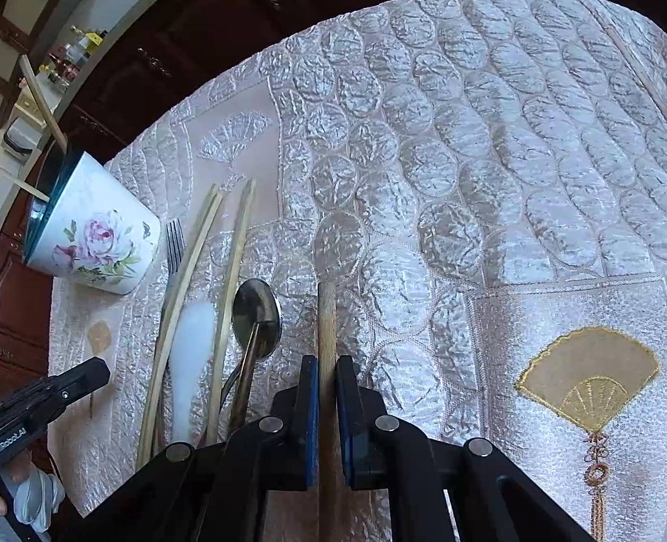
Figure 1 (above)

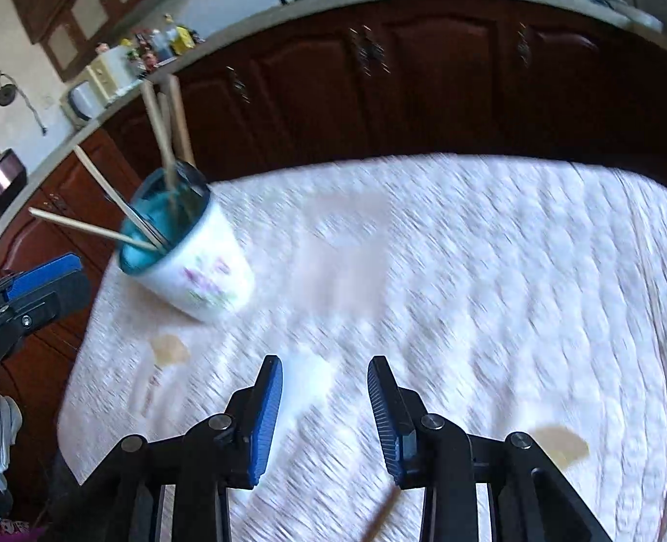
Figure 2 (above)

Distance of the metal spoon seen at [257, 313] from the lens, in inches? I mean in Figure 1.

6.1

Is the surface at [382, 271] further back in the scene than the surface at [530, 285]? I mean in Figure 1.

yes

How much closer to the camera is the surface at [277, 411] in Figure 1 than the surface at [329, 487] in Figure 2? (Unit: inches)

3.8

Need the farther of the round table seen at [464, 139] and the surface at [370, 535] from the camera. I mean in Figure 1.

round table seen at [464, 139]

